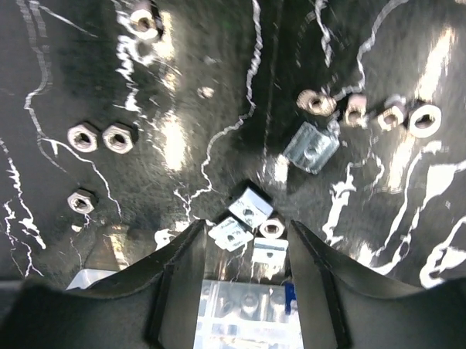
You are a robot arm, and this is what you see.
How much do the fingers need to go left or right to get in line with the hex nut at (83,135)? left: 82 millimetres
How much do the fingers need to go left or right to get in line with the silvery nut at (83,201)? left: 96 millimetres
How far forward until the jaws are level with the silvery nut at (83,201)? 26 millimetres
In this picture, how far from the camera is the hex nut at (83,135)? 151 millimetres
